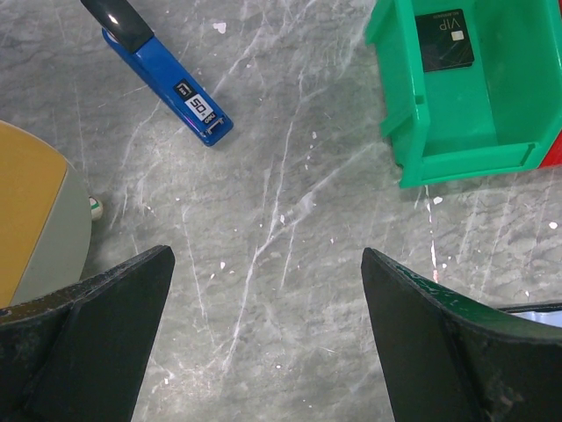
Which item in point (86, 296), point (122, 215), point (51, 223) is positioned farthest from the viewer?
point (122, 215)

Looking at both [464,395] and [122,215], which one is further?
[122,215]

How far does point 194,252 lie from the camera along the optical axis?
1.011 ft

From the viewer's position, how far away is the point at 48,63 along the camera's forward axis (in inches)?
12.45

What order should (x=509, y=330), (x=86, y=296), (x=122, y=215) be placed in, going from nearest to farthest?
(x=509, y=330)
(x=86, y=296)
(x=122, y=215)

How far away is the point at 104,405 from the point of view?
0.313 feet

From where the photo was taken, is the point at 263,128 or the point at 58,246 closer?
the point at 58,246

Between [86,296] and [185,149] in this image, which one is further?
[185,149]

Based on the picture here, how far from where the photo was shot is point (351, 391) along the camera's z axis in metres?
0.30

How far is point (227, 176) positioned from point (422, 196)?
181 mm

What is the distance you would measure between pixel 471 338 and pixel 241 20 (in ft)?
1.11

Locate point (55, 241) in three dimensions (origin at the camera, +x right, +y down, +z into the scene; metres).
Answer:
(-0.151, 0.019, 0.228)

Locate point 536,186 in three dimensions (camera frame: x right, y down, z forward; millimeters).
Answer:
(242, -25, 321)

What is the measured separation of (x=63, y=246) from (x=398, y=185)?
0.909 feet

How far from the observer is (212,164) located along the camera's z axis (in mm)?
314

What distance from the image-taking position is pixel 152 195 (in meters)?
0.31

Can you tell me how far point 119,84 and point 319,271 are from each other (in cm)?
25.1

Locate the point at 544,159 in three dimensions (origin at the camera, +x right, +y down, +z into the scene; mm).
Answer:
(221, -45, 284)

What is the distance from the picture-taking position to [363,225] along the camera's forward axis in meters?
0.31

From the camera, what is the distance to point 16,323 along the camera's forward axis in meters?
0.07

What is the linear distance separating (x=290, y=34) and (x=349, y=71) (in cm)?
6.6

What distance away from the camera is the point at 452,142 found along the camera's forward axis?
32.1 centimetres
